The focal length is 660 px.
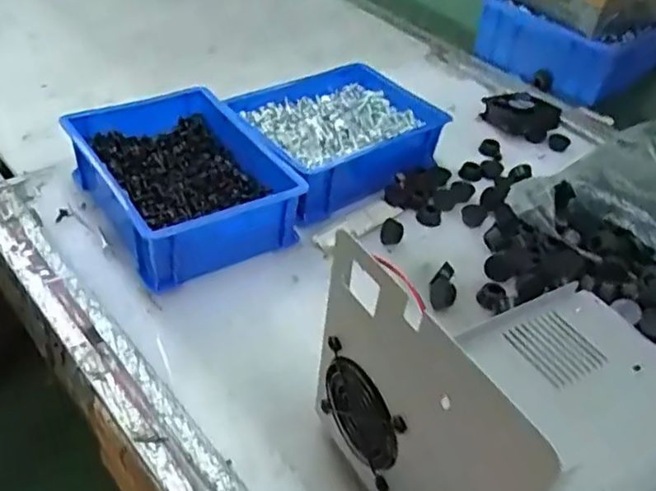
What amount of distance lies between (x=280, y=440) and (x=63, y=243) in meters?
0.267

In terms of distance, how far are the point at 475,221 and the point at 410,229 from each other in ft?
0.224

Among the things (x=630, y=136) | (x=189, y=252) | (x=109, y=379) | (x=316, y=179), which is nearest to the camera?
(x=109, y=379)

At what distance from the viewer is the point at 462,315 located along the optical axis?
0.540 meters

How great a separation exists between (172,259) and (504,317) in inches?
10.44

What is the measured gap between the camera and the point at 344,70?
0.751 metres

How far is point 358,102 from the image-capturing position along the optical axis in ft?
2.381

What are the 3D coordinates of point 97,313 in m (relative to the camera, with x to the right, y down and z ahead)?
(-0.177, 0.052, 0.506)

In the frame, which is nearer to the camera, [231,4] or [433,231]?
[433,231]

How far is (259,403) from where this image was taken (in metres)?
0.467

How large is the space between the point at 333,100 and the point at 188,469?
0.444 meters

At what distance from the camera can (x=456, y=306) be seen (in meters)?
0.546

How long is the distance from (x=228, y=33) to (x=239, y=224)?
1.677 feet

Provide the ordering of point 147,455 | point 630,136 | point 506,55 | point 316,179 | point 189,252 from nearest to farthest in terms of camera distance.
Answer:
1. point 147,455
2. point 189,252
3. point 316,179
4. point 630,136
5. point 506,55

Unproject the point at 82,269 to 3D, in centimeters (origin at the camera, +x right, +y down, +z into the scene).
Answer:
(-20.2, 2.0, 54.0)

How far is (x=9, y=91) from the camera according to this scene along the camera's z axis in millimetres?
745

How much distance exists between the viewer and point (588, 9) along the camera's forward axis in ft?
2.647

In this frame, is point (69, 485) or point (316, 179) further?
point (69, 485)

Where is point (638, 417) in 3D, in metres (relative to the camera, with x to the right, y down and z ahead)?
(0.219, 0.122, 0.465)

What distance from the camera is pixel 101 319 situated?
500 millimetres

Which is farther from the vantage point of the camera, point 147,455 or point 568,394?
point 568,394

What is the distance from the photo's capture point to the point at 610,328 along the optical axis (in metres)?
0.531

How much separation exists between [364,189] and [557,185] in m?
0.184
